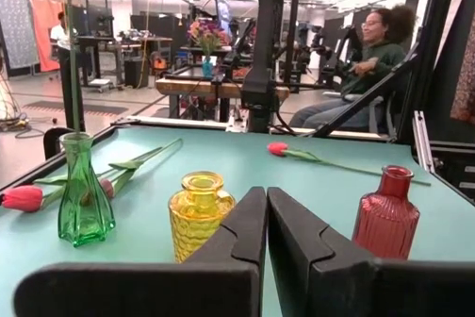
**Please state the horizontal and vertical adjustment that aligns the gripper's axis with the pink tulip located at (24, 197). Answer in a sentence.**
The gripper should go 31 cm to the left and 15 cm down.

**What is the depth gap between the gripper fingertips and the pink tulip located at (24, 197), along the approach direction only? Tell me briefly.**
27 cm or so.

